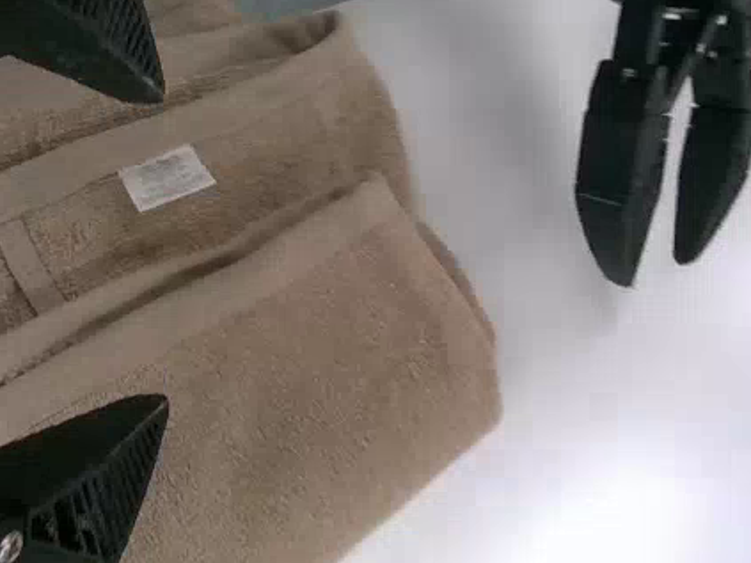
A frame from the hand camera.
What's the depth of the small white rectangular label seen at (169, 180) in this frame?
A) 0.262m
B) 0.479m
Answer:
A)
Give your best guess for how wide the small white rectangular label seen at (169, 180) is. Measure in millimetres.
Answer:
17mm.
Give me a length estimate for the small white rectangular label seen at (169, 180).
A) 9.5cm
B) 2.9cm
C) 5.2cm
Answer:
B)
